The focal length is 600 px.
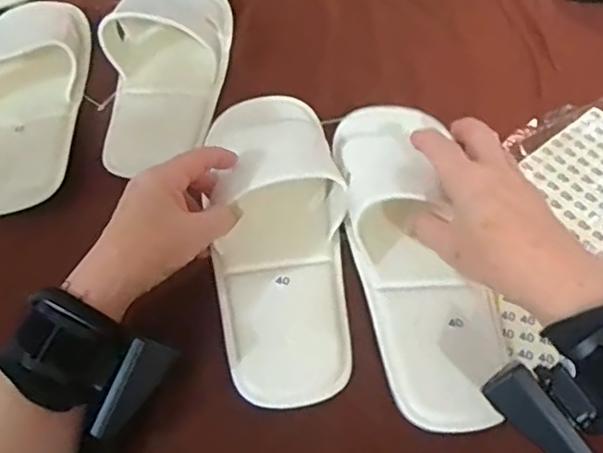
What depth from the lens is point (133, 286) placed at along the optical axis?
0.382 m

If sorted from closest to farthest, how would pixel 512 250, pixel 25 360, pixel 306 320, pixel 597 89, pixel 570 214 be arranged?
pixel 512 250, pixel 25 360, pixel 306 320, pixel 570 214, pixel 597 89

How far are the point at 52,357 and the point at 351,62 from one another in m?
0.402

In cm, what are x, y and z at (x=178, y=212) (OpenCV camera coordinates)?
(-8.2, -0.9, 39.9)

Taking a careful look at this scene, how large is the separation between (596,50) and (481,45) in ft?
0.374

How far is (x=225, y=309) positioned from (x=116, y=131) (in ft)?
0.732

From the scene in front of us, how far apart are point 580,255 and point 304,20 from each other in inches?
16.83

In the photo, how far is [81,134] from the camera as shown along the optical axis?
0.559m

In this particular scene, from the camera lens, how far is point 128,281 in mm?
378

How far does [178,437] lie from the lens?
0.393m

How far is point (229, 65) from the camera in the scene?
61.3cm

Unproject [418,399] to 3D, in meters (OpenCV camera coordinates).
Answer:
(0.077, 0.115, 0.390)

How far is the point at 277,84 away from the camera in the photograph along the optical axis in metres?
0.596

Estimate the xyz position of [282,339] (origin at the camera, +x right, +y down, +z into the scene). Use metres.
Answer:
(-0.013, 0.081, 0.421)

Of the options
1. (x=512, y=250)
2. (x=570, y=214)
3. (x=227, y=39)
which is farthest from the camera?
(x=227, y=39)

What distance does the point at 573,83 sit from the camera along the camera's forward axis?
1.898 ft

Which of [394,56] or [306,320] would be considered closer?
[306,320]

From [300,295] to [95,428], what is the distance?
0.164 metres

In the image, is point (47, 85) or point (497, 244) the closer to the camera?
point (497, 244)

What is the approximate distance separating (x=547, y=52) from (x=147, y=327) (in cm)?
47.1

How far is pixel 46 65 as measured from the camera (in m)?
0.597

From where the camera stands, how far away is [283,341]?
0.420 meters

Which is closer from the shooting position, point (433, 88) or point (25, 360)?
point (25, 360)
